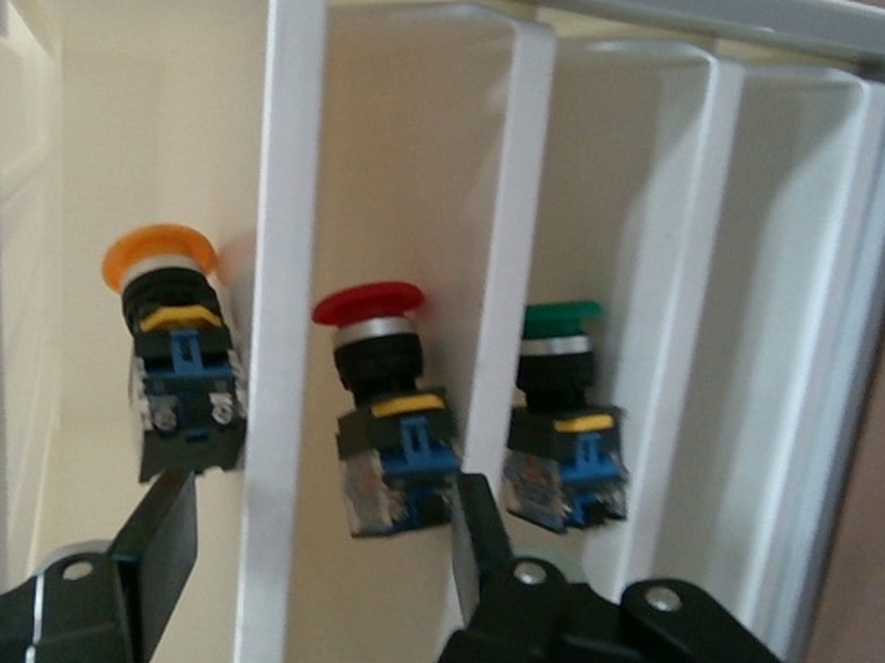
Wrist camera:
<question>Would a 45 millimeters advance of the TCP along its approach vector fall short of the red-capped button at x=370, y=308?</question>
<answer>Yes</answer>
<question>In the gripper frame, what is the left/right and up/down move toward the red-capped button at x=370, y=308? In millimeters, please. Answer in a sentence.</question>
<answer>To center the red-capped button at x=370, y=308 on the tool axis, the gripper moves 12 millimeters to the right and 42 millimeters up.</answer>
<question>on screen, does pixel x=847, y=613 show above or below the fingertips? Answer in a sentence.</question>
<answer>Pixel x=847, y=613 appears below the fingertips in the 2D image.</answer>
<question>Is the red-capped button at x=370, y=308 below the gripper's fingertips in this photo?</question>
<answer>No.</answer>
